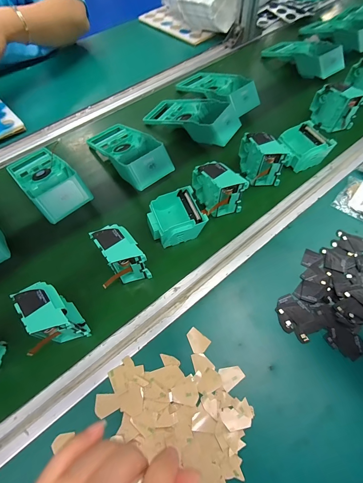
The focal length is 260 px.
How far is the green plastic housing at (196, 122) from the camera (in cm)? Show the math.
Edges: (148, 113), (240, 126)
Physical span: about 18.4 cm
Span in the image = sqrt((240 - 148)^2 + (126 - 113)^2) = 93 px
Depth = focal length * physical span / span in the image = 260 * 18.4 / 93 = 51.4 cm
